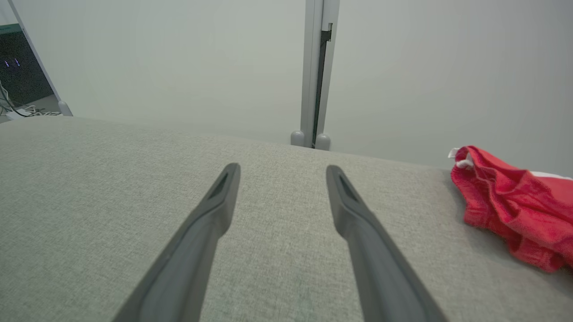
* **the grey post seen at [313, 71] camera distance (cm):** 50.1
* **depth reading for point [445, 127] (cm):** 47.7
* **distance camera to point [50, 69] (cm):** 73.2
